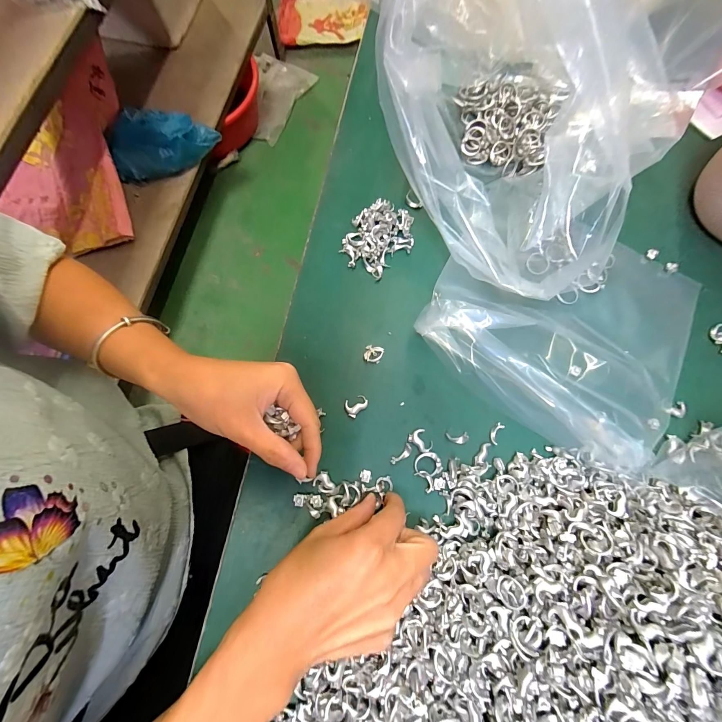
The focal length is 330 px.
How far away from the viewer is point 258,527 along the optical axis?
266 millimetres

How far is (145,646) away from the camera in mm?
300

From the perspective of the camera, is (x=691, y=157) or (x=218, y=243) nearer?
(x=691, y=157)

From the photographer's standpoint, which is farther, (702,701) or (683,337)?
(683,337)

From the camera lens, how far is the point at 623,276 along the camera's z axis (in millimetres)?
317

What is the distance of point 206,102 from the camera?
999 millimetres

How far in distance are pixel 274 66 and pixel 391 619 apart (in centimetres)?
167.5

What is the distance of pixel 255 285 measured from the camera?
1114 mm

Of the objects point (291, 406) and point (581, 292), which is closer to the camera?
point (291, 406)

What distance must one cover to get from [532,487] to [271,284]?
1.024 m

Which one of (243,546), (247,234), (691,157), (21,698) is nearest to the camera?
(21,698)

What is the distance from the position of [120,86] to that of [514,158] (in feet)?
4.332

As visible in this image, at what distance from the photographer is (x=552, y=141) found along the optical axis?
0.212m

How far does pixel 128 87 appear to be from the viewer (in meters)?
1.040

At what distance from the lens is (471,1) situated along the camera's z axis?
32.5 centimetres

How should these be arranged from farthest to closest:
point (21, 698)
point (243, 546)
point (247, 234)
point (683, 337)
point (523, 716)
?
1. point (247, 234)
2. point (683, 337)
3. point (243, 546)
4. point (523, 716)
5. point (21, 698)

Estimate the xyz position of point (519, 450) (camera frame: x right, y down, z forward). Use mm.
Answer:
(135, 76, 279)

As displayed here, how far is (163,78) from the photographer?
101.8 centimetres

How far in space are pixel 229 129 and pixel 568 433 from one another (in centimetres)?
140.9

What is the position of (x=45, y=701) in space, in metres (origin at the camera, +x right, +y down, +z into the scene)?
(-0.174, 0.188, 0.181)

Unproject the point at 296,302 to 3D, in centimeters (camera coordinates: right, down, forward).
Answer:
(-6.1, -5.6, 31.1)

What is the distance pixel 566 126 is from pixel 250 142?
128.0 centimetres

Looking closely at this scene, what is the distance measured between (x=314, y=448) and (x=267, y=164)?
1253mm
